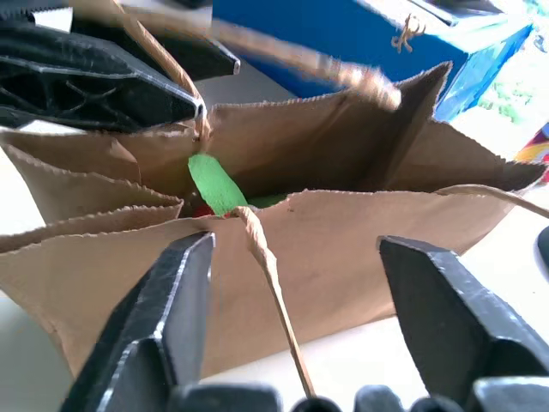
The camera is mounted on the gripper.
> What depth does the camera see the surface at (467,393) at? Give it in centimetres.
6.5 centimetres.
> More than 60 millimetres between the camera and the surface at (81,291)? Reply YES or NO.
YES.
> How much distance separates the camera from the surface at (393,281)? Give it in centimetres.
9.7 centimetres.
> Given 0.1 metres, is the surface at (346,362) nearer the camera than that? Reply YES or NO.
NO.
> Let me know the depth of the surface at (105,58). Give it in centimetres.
9.7 centimetres.
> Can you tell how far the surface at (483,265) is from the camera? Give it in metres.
0.286 metres.
